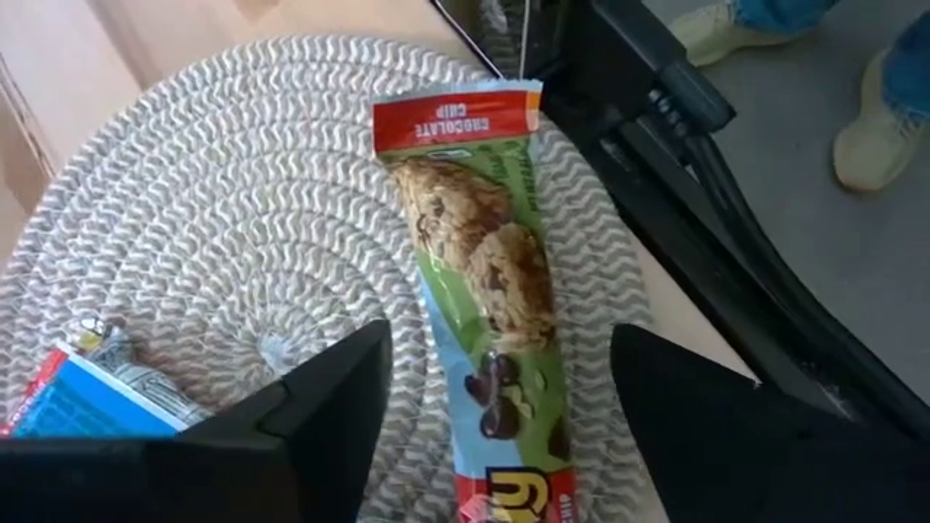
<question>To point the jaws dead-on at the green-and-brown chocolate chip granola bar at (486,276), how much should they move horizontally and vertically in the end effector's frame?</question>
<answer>0.6 centimetres to the left and 1.7 centimetres up should do it.</answer>
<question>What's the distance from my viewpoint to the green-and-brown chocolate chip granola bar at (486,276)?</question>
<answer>It's 10.7 centimetres away.</answer>
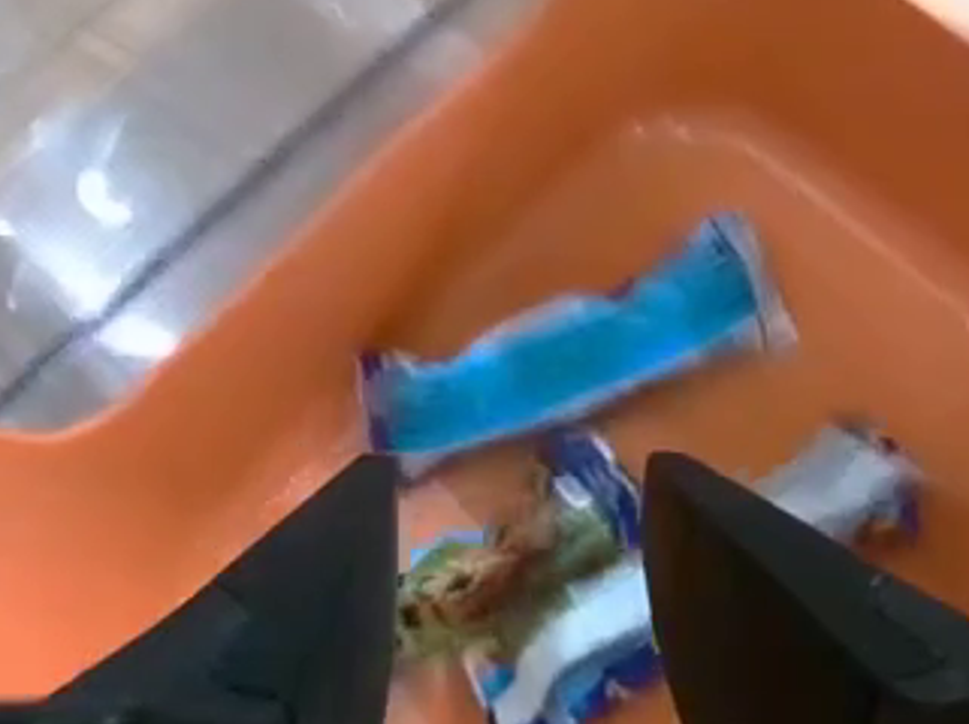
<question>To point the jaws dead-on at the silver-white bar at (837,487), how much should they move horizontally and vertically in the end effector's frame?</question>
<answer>10.3 centimetres to the right and 8.0 centimetres down should do it.</answer>
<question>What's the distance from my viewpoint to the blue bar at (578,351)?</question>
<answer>It's 28.1 centimetres away.</answer>
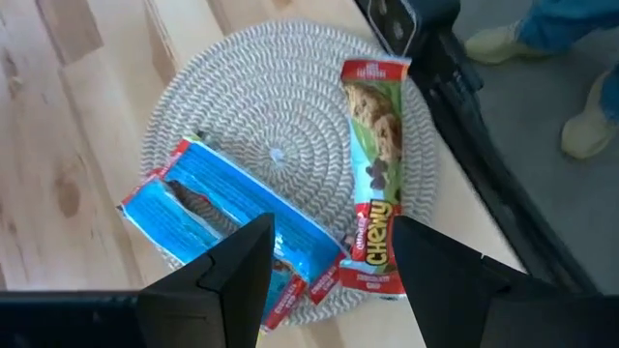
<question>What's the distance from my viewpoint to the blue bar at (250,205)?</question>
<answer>It's 18.5 centimetres away.</answer>
